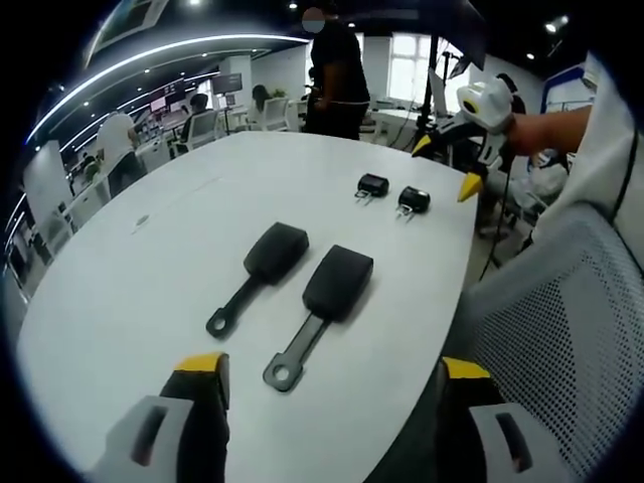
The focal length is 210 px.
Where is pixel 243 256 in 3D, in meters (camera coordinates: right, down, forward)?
(-0.111, -0.002, 0.259)

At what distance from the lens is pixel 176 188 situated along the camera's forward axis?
1.382ft

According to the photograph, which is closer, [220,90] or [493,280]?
[493,280]

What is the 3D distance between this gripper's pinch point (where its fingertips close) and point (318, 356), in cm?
6.7

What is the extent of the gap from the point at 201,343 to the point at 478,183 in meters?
0.395

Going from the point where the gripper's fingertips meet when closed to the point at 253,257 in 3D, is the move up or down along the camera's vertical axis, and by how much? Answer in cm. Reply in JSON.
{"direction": "up", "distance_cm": 5.9}

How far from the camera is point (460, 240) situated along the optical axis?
294 mm

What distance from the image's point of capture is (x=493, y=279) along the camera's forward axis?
19.0 centimetres

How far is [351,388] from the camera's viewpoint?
0.154 meters

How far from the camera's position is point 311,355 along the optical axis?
0.176 m

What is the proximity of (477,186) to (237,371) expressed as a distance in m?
0.367

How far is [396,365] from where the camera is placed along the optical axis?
168 mm

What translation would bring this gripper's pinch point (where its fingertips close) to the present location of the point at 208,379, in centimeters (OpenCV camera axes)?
(-5.7, -0.4, -4.3)

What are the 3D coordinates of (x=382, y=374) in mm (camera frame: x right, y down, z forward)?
(47, 102, 162)

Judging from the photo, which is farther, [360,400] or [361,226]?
[361,226]

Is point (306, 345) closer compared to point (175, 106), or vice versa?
point (306, 345)

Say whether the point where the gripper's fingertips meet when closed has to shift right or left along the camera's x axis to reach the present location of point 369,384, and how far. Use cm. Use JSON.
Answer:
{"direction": "right", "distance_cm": 3.1}

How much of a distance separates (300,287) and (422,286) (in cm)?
14.0

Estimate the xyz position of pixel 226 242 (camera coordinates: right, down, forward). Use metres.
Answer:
(-0.145, -0.022, 0.278)

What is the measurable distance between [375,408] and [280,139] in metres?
0.816

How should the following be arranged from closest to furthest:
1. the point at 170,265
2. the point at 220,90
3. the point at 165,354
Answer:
the point at 165,354, the point at 170,265, the point at 220,90

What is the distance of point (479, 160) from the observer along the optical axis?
0.759ft

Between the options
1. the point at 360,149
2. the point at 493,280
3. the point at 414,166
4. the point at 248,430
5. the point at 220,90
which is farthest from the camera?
the point at 220,90

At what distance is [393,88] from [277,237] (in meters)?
4.736

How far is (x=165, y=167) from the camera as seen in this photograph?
0.576 meters

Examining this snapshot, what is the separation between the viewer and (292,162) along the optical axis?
19.30 inches

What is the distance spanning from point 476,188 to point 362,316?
0.241 meters
